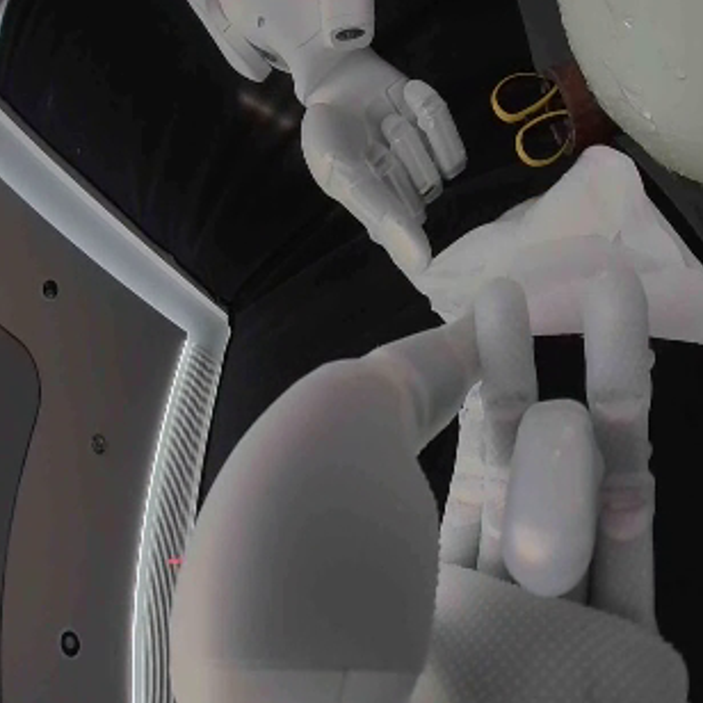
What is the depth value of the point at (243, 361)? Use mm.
1349 millimetres

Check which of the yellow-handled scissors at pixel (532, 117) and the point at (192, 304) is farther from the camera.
the point at (192, 304)

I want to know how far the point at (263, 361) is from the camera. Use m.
1.222 metres

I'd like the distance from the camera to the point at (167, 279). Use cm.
136.7 centimetres

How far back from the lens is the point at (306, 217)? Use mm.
1255 millimetres

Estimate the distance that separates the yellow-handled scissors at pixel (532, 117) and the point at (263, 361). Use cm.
111.2 centimetres

